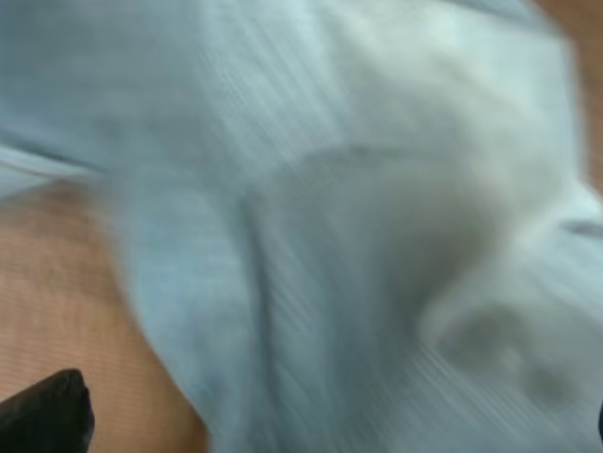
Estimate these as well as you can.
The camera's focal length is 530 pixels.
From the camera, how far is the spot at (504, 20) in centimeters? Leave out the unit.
20.2
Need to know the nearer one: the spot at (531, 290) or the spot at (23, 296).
spot at (23, 296)
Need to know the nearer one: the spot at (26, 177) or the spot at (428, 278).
spot at (26, 177)
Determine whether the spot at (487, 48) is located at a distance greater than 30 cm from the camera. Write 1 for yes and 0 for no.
0
